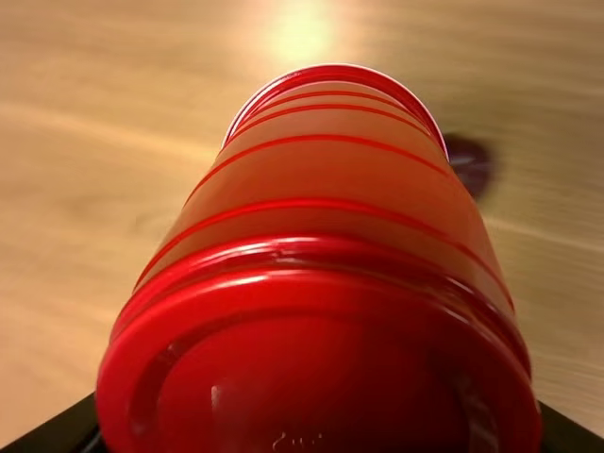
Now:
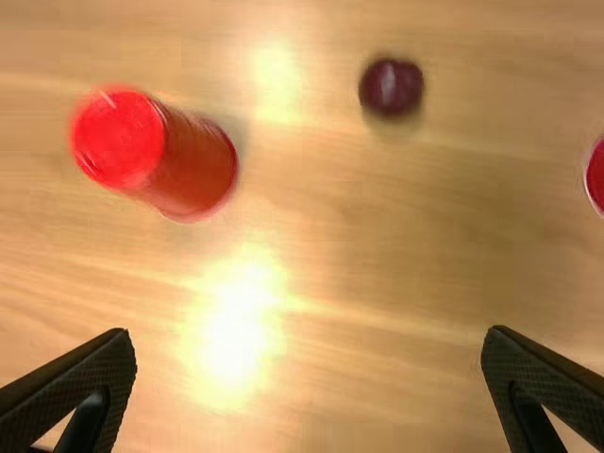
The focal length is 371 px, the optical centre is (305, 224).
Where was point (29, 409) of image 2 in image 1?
on the gripper
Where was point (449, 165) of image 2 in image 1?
[521, 257]
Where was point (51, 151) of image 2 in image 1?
[75, 197]
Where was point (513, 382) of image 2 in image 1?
on the gripper
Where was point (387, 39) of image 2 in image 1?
[466, 98]
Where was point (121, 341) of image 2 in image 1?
on the gripper
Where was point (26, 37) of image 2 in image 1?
[45, 64]
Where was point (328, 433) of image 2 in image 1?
out of view
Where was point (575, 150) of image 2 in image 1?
out of view
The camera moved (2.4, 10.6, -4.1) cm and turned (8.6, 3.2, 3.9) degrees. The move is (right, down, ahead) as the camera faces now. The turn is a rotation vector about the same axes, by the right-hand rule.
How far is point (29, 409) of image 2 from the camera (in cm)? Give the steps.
Same point in image 1: it moves with the camera, so can't triangulate
Depth by eye ≈ 5.8 cm
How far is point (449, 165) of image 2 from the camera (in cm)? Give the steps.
Same point in image 1: (521, 257)
Lens distortion: small
Without the rotation = (521, 257) rotated by (-8.6, -3.2, -3.9) degrees = (502, 298)
Shift in y = 298 − 165 = 133 px
Pixels from centre = 298 − 224 = 74 px
Depth = (focal length × move down − pixels from centre × move ahead) ÷ shift = (371 × 10.6 − 74 × (-4.1)) ÷ 133 = (3932.6 − (-303.4)) ÷ 133 = 4236 ÷ 133 = 31.8 cm
